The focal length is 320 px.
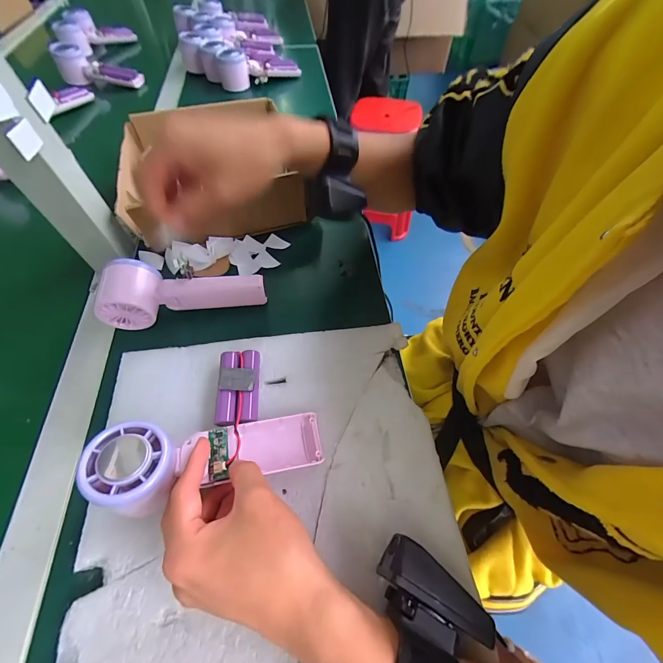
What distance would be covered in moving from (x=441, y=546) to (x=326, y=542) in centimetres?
8.5

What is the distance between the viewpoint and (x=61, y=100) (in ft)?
1.833

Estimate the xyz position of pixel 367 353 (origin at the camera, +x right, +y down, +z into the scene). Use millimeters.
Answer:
(37, 23, 325)

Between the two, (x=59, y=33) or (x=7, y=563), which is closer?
(x=7, y=563)

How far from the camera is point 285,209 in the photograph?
0.396 metres

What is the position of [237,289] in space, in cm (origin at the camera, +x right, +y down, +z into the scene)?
(-9.9, -4.4, 33.6)

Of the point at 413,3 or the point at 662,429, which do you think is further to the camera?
the point at 413,3

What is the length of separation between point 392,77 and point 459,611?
191.1 cm

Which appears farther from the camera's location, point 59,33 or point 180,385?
point 59,33

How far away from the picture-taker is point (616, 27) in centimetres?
19.1

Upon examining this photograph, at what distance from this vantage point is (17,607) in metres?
0.224

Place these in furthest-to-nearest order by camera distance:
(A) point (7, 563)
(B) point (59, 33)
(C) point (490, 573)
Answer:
1. (B) point (59, 33)
2. (C) point (490, 573)
3. (A) point (7, 563)

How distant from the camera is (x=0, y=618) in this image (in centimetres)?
22.1

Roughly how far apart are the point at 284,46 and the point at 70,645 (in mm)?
1029

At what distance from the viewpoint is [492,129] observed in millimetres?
273

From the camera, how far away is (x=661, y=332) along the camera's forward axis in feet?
0.545

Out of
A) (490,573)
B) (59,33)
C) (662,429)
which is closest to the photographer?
(662,429)

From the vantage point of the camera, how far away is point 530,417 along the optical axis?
0.892ft

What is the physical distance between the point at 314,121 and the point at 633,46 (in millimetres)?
211

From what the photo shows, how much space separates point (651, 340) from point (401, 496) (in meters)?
0.190

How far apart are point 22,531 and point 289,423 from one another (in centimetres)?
21.8

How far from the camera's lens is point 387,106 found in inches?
47.40

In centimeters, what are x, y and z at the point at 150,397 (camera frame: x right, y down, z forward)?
(-16.8, 6.1, 29.5)
